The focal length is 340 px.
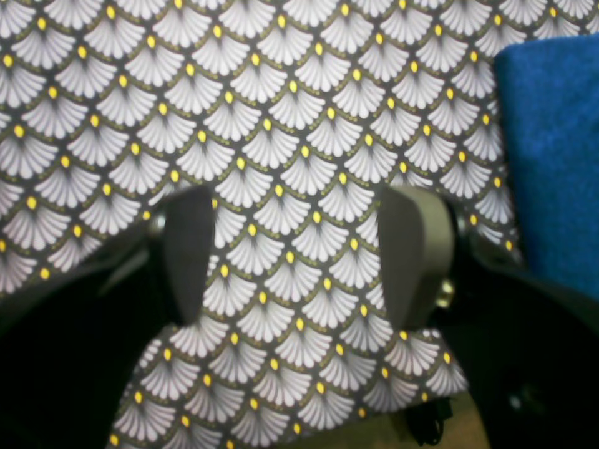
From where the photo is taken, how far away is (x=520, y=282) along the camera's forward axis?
6.5cm

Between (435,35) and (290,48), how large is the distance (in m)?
0.092

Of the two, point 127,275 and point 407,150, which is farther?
point 407,150

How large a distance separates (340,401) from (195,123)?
0.183 meters

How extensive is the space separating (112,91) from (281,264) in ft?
0.457

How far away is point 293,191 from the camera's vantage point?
20.1 cm

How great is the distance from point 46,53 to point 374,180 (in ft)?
0.667

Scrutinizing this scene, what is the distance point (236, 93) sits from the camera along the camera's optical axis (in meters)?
0.200

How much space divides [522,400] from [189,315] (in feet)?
0.261

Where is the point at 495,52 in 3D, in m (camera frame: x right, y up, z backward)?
(0.124, 0.109, -0.214)

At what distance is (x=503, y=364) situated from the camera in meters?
0.070

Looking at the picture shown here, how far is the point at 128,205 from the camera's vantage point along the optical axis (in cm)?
19.4

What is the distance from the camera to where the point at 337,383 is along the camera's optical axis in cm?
19.8

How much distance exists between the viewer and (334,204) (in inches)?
7.96

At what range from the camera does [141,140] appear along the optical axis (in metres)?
0.196

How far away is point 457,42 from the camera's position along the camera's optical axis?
21.2cm

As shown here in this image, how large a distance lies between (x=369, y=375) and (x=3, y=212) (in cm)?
22.8

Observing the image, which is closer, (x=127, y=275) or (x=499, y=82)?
(x=127, y=275)

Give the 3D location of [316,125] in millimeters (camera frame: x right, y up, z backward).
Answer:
(10, 59, -203)

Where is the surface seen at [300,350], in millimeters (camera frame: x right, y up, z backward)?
(1, -74, -197)

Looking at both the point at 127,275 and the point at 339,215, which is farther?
the point at 339,215
